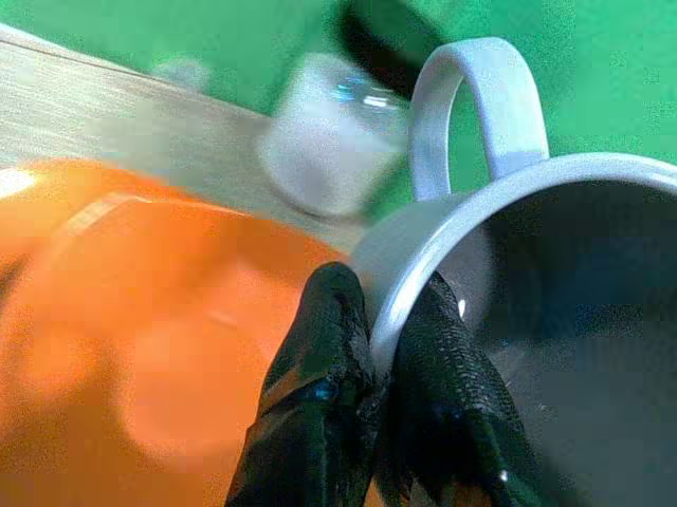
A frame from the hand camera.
ok so point (108, 173) and the mug seen at (498, 243), which one is further away from the camera in this shot

point (108, 173)

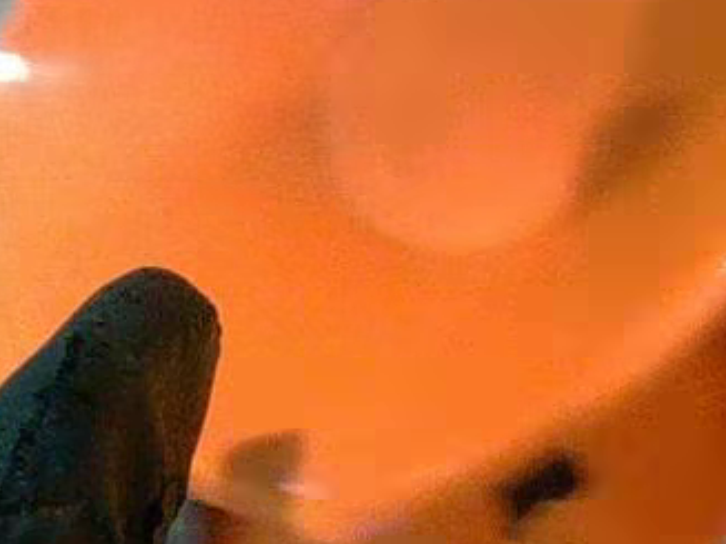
ok so the bowl seen at (491, 121) and point (203, 96), which one is further away from the camera in this shot

point (203, 96)

